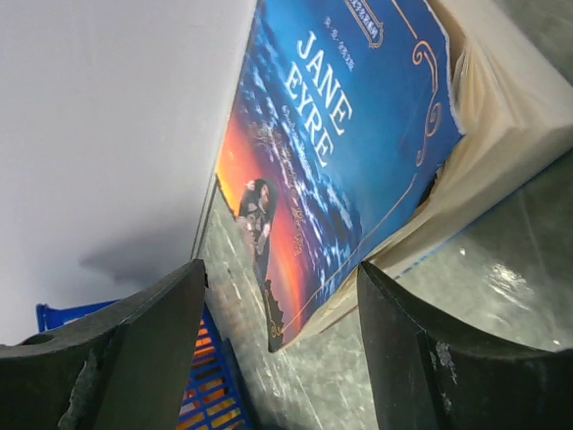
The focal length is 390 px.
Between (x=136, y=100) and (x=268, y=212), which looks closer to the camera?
(x=268, y=212)

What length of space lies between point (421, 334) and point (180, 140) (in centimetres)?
33.0

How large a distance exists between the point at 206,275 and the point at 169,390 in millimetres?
432

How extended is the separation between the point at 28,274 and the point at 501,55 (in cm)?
53.5

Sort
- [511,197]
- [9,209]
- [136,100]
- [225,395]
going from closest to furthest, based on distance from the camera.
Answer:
1. [511,197]
2. [136,100]
3. [9,209]
4. [225,395]

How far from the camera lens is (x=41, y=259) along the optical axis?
45.2cm

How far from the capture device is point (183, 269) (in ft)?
0.432

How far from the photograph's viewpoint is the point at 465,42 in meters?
0.101

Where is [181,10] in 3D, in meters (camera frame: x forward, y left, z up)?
(0.252, 0.069, 0.133)

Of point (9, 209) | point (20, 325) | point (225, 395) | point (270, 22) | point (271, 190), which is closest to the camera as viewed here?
point (270, 22)

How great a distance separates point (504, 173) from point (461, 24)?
42 mm

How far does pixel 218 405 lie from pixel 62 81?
1.297 feet

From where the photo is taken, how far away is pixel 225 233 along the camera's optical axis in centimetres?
41.7

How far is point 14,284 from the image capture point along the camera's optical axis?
475 millimetres

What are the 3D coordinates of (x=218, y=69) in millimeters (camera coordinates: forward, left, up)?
(306, 54, 115)

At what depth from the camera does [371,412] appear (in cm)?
23.2

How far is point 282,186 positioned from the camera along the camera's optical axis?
20.9 cm

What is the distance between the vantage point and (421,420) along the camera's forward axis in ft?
0.231

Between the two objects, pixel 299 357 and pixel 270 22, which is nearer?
pixel 270 22

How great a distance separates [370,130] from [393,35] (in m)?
0.031

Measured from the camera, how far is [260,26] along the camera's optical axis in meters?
0.196

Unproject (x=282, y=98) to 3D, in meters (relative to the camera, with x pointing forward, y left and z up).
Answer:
(0.191, 0.002, 0.057)

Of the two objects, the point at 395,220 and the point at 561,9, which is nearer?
the point at 561,9
